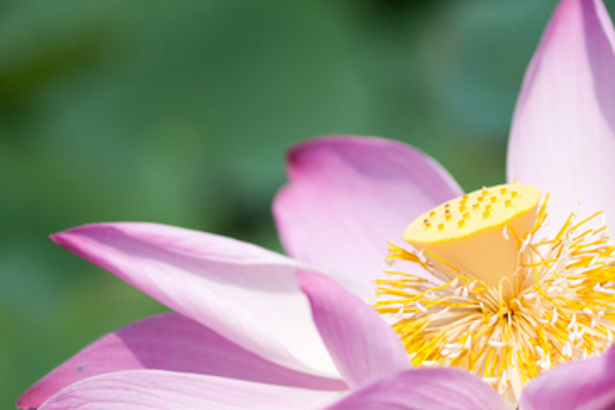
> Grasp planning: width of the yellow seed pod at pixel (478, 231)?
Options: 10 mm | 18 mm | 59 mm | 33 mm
33 mm
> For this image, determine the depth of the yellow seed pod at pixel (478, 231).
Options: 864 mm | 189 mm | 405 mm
405 mm
